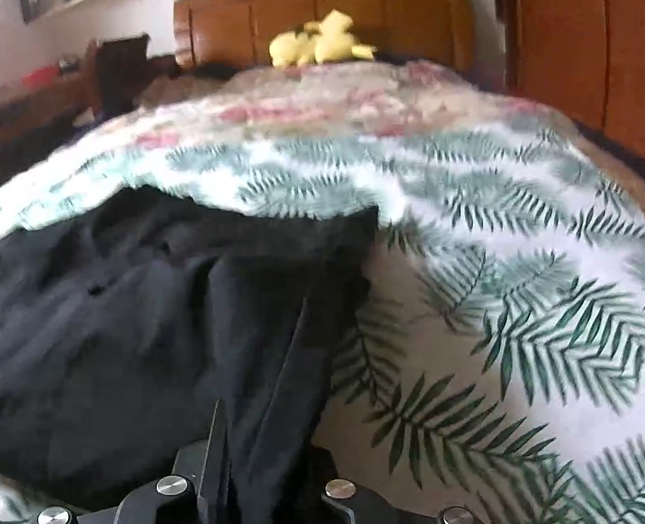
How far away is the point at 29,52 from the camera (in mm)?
1484

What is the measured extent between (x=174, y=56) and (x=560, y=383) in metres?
2.08

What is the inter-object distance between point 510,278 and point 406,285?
9.2 centimetres

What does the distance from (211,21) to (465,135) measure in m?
1.61

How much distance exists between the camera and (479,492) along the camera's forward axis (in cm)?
14.8

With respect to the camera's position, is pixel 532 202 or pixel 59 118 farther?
pixel 59 118

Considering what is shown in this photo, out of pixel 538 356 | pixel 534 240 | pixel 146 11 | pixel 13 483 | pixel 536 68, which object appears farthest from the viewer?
pixel 146 11

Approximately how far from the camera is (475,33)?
1.57 meters

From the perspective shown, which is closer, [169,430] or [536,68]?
[169,430]

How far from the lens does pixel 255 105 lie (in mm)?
1103

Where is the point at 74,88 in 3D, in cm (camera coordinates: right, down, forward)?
(-117.8, -92.8, 150.4)

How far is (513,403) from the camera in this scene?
193 mm

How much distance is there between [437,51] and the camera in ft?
5.17

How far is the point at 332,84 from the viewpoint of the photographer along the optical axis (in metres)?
1.31

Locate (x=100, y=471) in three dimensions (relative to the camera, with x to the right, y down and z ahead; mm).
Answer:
(-93, 89, 127)

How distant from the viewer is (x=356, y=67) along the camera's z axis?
1408 mm

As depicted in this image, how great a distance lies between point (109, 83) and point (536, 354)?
5.177 ft

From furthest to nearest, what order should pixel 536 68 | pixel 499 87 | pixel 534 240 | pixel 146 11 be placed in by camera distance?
pixel 146 11, pixel 499 87, pixel 536 68, pixel 534 240

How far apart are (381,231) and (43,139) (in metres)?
1.68

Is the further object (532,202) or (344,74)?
(344,74)

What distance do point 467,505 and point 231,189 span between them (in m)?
0.44

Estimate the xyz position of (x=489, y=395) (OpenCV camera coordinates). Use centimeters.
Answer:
(10.1, 7.3, 20.1)

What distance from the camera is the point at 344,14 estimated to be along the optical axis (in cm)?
146.5
